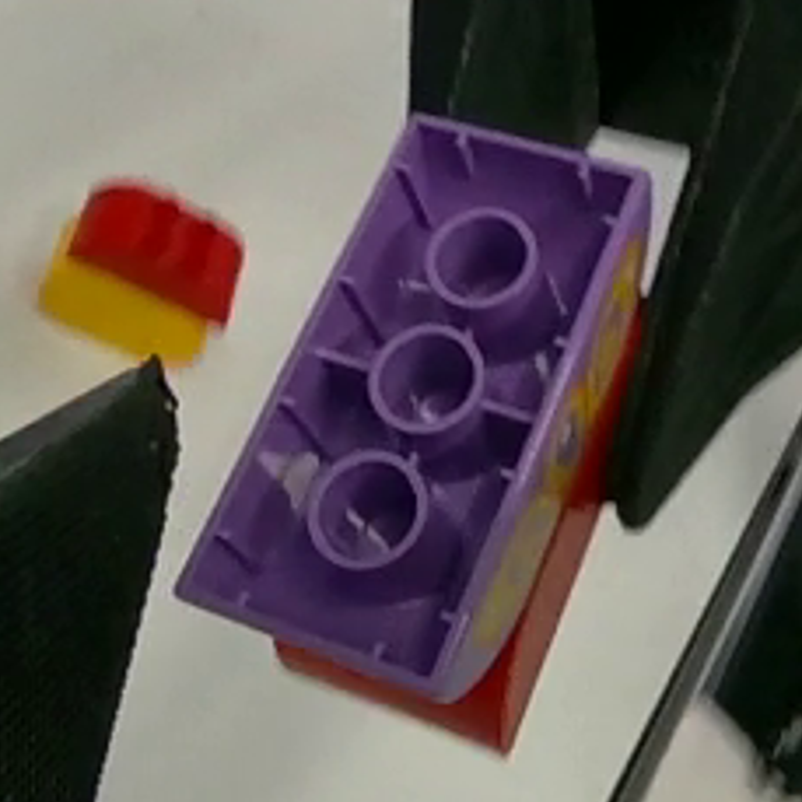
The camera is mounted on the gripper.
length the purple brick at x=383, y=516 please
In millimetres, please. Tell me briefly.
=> Roughly 61 mm at its longest.
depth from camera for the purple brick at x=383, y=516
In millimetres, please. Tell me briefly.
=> Depth: 149 mm.
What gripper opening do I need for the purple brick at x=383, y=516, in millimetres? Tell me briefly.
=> 34 mm, roughly.
